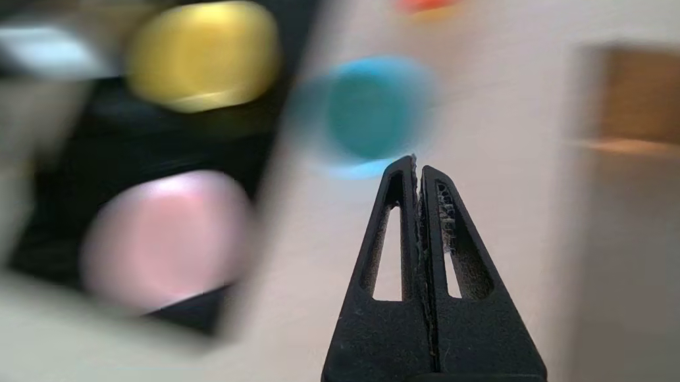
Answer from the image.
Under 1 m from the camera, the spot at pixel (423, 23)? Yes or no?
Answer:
Yes.
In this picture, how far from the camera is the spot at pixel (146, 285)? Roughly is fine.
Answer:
0.46 m.
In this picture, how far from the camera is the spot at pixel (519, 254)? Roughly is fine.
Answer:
0.37 m.
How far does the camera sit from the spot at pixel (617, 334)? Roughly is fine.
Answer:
0.34 m.
